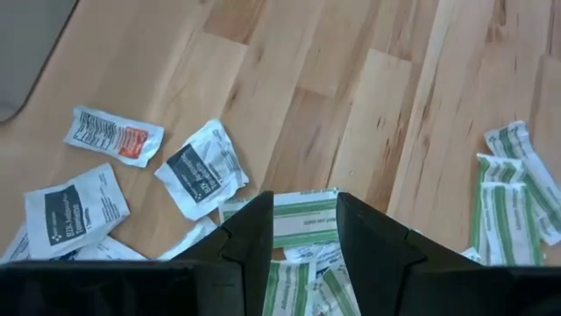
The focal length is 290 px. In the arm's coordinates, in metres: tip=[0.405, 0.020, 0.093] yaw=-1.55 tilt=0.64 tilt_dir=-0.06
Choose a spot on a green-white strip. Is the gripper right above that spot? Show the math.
Green-white strip: pixel (302, 220)
Spot straight below the gripper: (290, 225)
Error right in the picture ≈ 0.008 m
Error up in the picture ≈ 0.004 m
Picture right, in the arm's axes = (cos(yaw), sin(yaw)) = (cos(-1.55), sin(-1.55)) = (0.021, -1.000)
Picture up, in the arm's axes = (-sin(yaw), cos(yaw)) = (1.000, 0.021)
Move = error right × picture right + error up × picture up = 0.008 × (0.021, -1.000) + 0.004 × (1.000, 0.021) = (0.004, -0.008) m
Target = tip + move = (0.405, 0.020) + (0.004, -0.008) = (0.409, 0.012) m
Length of the move = √(0.004² + (-0.008)²) = 0.009 m
Lined up (within 0.02 m)? 0.009 < 0.02, so yes
